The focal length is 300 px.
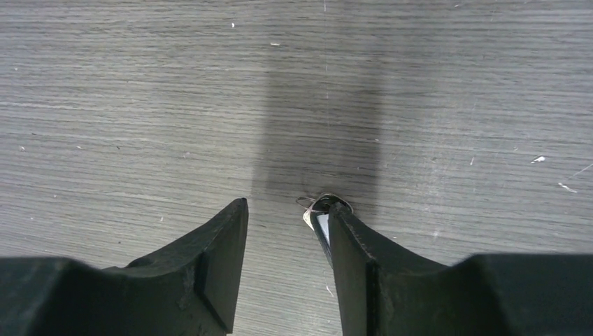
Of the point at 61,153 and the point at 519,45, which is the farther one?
the point at 61,153

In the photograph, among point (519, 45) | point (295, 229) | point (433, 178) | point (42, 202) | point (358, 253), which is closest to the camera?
point (358, 253)

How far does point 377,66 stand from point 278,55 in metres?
0.045

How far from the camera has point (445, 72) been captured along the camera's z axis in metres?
0.127

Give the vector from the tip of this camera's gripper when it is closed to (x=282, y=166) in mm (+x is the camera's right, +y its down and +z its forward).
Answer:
(-3, -21, 7)

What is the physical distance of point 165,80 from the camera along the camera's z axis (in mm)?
155

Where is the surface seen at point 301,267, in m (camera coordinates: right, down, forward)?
(0.005, 0.055, 0.174)

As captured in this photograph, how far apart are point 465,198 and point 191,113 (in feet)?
0.467

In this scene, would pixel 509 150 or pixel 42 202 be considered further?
pixel 42 202

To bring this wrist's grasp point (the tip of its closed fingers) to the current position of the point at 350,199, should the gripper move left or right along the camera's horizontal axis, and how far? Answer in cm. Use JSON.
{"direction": "right", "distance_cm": 3.2}

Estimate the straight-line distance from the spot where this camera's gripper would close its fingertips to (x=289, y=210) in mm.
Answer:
15

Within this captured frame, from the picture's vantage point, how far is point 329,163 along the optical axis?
0.151m

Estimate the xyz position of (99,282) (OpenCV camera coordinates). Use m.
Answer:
(-0.027, 0.015, 0.041)

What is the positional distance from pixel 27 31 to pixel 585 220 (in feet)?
0.965

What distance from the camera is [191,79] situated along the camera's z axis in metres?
0.152

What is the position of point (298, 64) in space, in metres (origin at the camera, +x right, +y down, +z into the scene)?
(0.003, -0.049, 0.139)

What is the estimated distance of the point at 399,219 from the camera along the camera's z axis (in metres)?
0.152

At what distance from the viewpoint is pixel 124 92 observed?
0.535 ft

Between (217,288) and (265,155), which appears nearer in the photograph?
(217,288)

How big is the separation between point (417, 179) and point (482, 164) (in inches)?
1.12

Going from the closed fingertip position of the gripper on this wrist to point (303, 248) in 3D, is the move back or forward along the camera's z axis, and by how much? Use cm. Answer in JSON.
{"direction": "forward", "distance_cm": 2.0}

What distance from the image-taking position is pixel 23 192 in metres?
0.205

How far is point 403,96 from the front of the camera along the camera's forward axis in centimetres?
13.4

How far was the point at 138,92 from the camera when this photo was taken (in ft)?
0.529

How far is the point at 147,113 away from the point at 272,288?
0.406 feet

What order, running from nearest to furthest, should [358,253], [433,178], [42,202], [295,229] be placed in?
[358,253]
[433,178]
[295,229]
[42,202]

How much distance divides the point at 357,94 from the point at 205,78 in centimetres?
7.5
